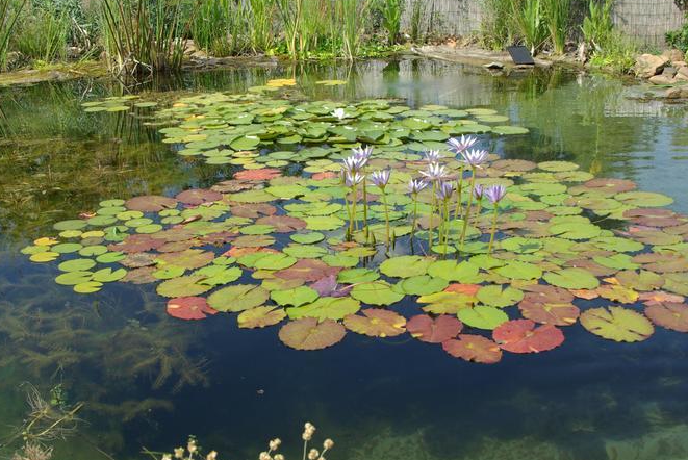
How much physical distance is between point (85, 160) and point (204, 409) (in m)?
2.95

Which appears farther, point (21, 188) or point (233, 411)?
point (21, 188)

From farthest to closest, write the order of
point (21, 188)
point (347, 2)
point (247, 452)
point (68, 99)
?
point (347, 2) → point (68, 99) → point (21, 188) → point (247, 452)

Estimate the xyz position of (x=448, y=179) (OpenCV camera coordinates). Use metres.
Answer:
(0.55, -0.27, 4.12)

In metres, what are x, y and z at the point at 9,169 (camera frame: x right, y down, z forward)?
(-2.04, -0.37, 4.58)

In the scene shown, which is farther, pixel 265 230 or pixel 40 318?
pixel 265 230

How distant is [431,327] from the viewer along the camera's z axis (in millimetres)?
2618

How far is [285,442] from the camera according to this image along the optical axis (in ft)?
6.84

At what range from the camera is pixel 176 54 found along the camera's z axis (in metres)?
7.90

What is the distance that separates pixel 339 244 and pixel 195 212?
801 mm

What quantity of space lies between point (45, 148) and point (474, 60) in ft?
17.5

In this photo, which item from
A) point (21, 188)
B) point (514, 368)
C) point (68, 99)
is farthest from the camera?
point (68, 99)

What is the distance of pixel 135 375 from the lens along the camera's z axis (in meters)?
2.39

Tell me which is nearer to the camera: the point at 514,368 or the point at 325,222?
the point at 514,368

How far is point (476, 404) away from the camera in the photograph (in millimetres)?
2263

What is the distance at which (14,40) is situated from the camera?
319 inches

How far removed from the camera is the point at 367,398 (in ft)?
7.49

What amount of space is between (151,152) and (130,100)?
1881mm

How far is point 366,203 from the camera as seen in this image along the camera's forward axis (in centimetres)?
349

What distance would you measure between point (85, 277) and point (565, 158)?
285 centimetres

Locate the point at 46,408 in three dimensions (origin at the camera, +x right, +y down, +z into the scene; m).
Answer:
(-0.86, 0.52, 2.20)

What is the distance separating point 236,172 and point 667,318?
8.11 ft

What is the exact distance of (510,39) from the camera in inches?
365
